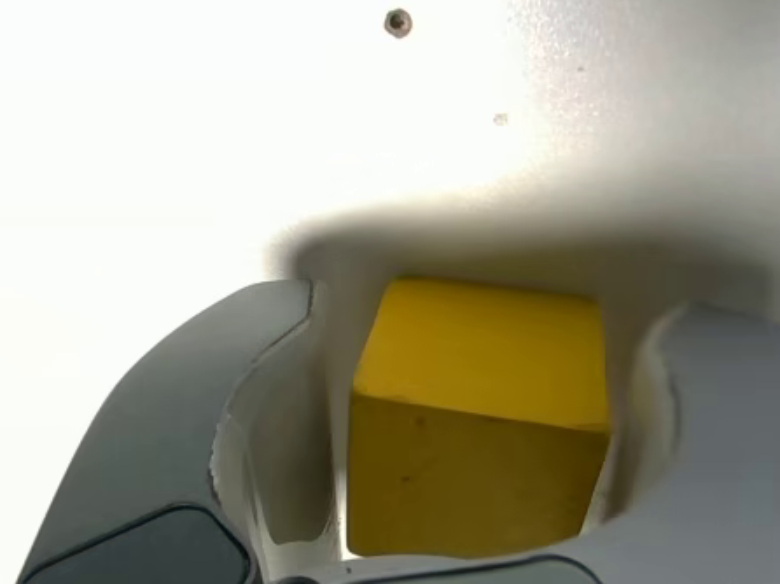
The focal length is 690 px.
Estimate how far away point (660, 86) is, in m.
0.106
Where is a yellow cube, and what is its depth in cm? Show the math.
Pixel: (478, 420)
Edge pixels: (351, 416), (608, 420)
Size in the image = √((608 - 351)² + (420 - 416)²) = 257 px
Real size ≈ 3.9 cm
Depth = focal length · real size / size in the image = 690 · 3.9 / 257 = 10.5 cm
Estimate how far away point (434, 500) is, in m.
0.115
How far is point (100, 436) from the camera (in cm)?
8.6
